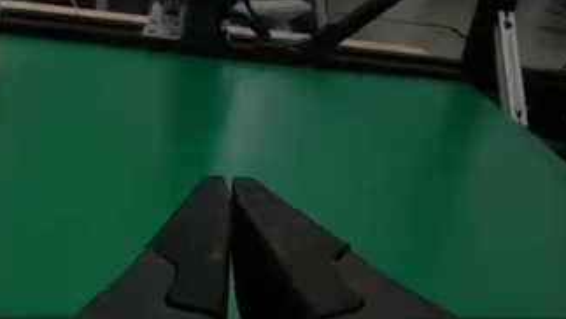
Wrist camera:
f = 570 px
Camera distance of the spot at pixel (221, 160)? 48.8cm
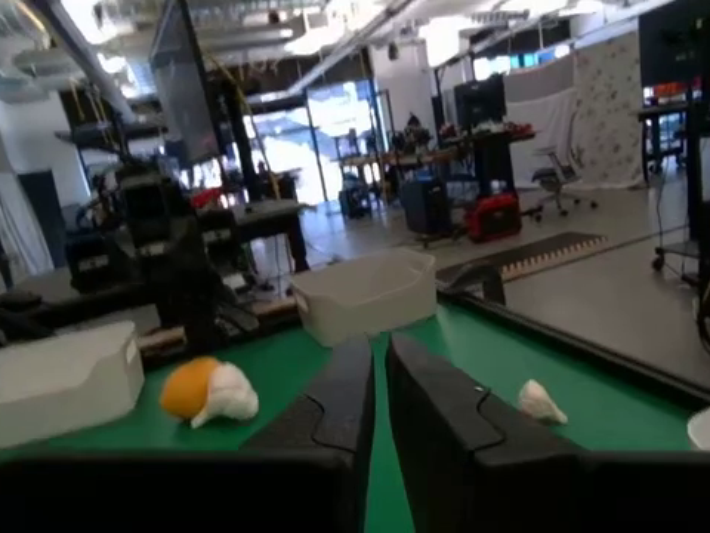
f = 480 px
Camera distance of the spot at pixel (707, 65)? 234.7cm
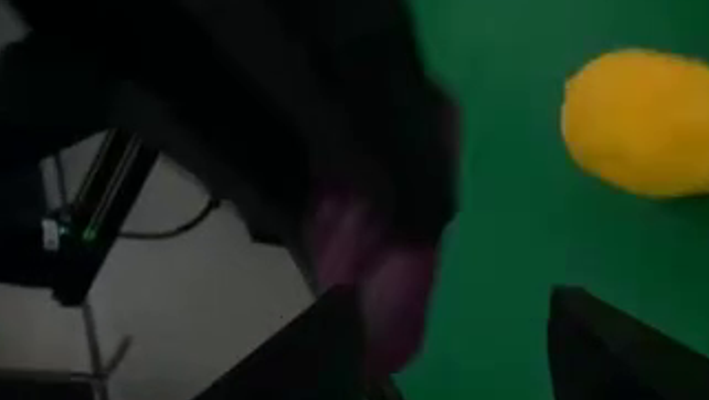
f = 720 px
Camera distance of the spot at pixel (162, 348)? 221.3cm
